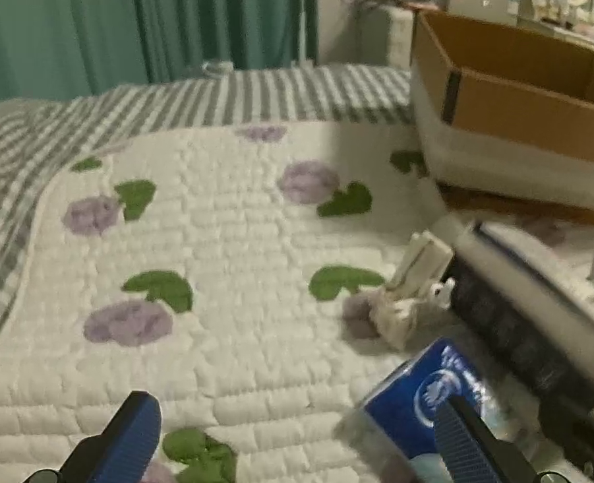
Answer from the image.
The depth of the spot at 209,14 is 183.2 cm.
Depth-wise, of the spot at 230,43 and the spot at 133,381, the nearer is the spot at 133,381.
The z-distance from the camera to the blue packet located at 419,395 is 15.7 cm.
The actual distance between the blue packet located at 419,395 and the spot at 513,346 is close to 4.8 cm.
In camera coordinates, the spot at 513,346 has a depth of 15.7 cm.
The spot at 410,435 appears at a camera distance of 14.8 cm.
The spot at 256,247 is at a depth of 25.4 cm.
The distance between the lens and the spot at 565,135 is 23.0 cm.
